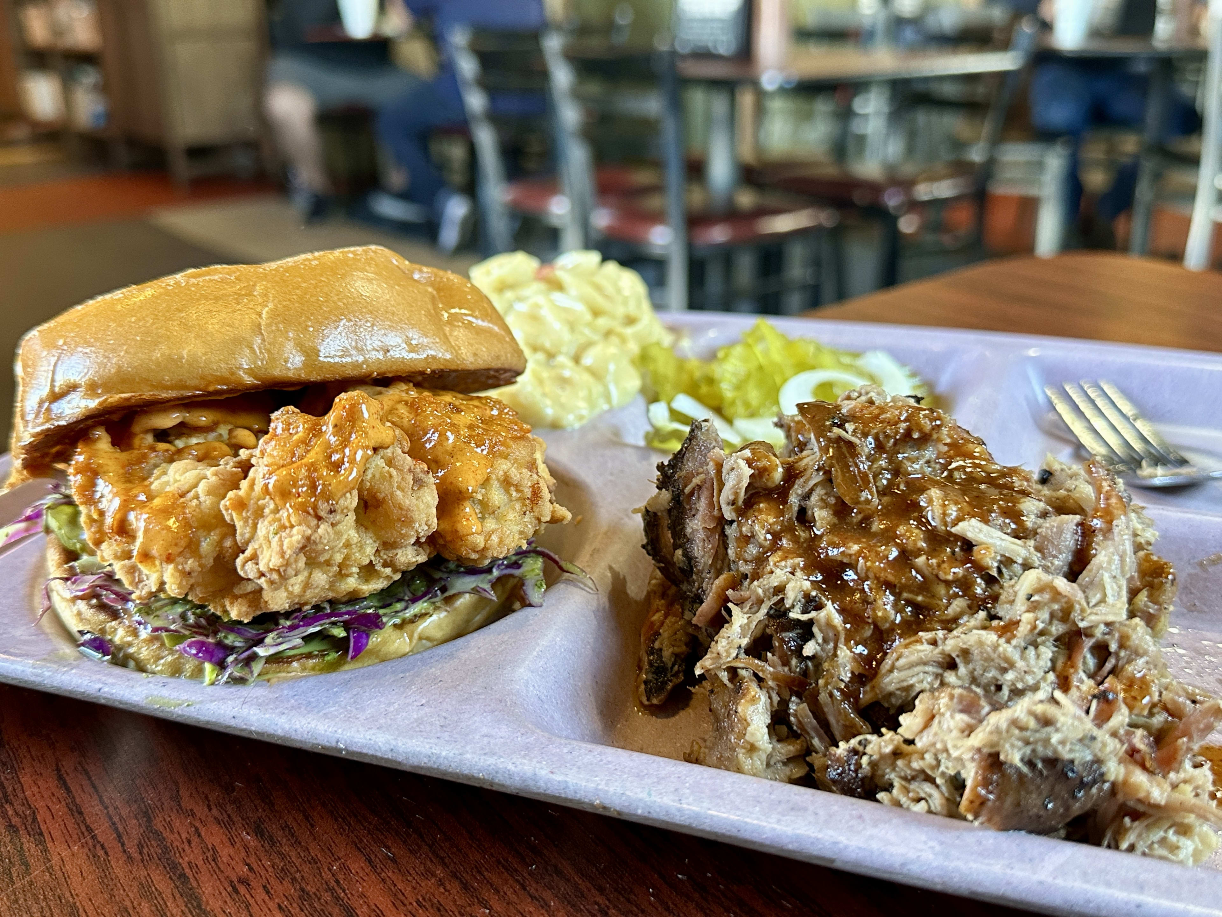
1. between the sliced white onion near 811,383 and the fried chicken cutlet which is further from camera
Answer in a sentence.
That would be the sliced white onion.
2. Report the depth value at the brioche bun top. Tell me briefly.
Somewhere near 314 millimetres.
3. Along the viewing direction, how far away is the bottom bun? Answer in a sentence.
The camera is 301 millimetres from the bottom bun.
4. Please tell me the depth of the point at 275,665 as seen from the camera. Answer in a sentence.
I'd say 299 millimetres.
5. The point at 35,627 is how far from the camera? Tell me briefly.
Close to 310 millimetres.
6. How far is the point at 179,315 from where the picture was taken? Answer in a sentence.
I'd estimate 316 millimetres.
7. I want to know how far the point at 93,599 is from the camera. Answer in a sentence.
The depth is 313 millimetres.
